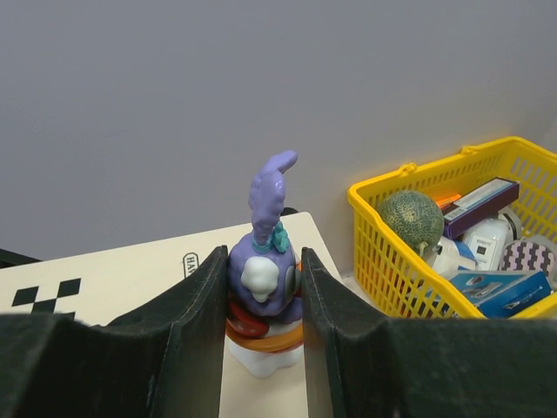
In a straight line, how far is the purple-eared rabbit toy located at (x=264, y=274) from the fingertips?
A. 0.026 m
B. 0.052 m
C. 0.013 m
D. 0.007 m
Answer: A
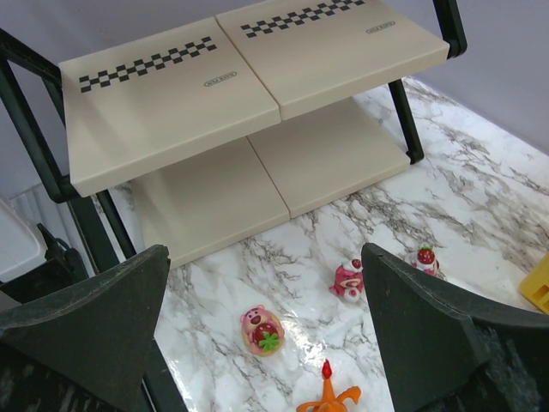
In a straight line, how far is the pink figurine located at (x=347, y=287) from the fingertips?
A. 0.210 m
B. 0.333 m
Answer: B
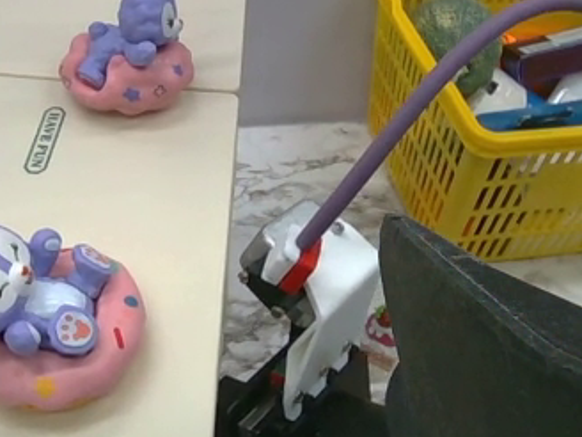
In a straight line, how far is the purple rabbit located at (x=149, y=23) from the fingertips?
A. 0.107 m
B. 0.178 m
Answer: B
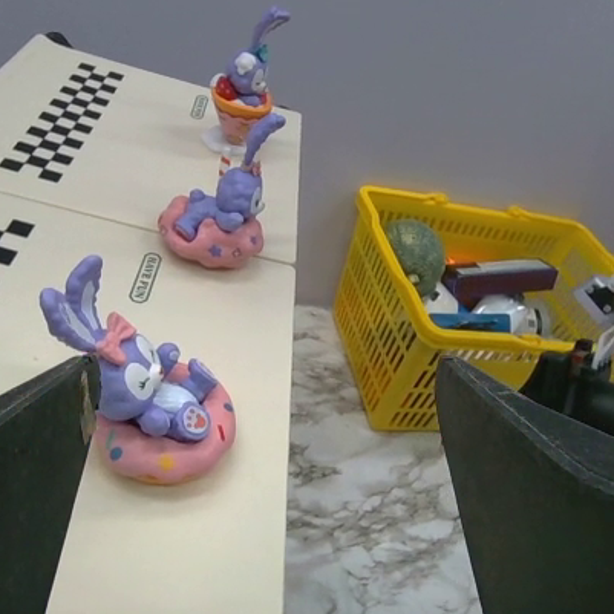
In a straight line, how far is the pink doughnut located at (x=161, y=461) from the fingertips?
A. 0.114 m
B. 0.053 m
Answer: A
